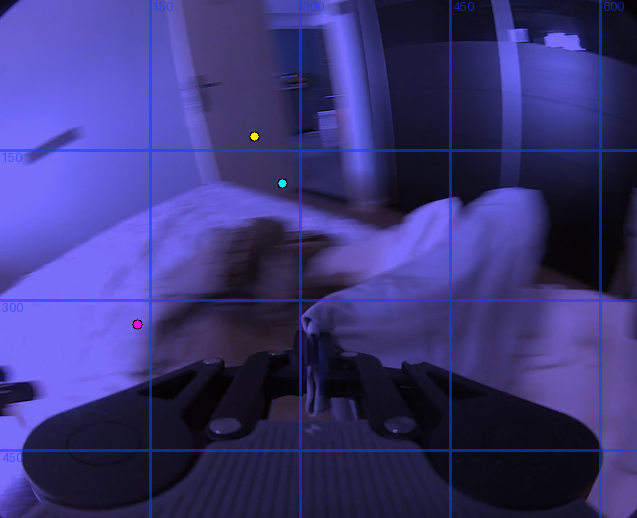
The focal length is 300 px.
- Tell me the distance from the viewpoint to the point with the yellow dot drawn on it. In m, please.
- 2.02 m.
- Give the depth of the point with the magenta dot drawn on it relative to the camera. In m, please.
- 0.52 m.
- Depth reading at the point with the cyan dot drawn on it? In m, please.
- 2.38 m.
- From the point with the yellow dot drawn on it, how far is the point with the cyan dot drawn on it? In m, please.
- 0.49 m.
